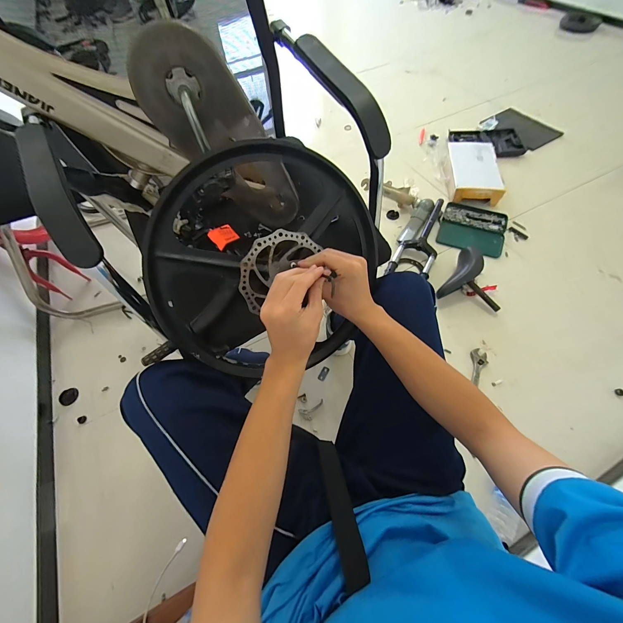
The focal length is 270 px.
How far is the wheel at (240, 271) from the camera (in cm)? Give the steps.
Edges: (161, 329), (344, 174)
Physical size ≈ 41.5 cm
Size in the image = √((344 − 161)² + (329 − 174)²) = 240 px
Depth = focal length × physical size ÷ size in the image = 270 × 41.5 ÷ 240 = 46.7 cm
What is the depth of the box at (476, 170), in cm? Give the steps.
Edges: (476, 142), (476, 201)
Physical size ≈ 27.9 cm
Size in the image = 201 − 142 = 59 px
Depth = focal length × physical size ÷ size in the image = 270 × 27.9 ÷ 59 = 127.7 cm
